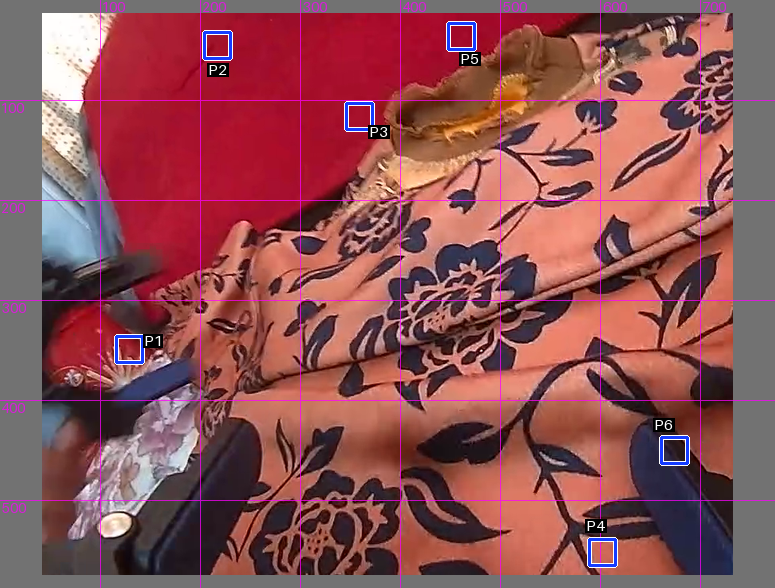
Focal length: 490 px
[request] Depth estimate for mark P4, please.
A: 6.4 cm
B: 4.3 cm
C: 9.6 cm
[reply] C
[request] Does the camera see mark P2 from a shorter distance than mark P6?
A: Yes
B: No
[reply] B
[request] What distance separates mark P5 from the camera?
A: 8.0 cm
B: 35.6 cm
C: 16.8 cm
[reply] B
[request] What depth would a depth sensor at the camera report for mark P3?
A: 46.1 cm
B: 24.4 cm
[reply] A
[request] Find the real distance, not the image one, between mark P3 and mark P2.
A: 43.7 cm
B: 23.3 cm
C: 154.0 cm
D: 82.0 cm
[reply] B
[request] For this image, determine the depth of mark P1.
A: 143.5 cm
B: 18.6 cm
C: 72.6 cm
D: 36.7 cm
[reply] C
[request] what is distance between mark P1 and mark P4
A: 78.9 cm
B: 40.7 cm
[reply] A
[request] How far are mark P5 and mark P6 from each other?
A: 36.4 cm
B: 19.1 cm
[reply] A
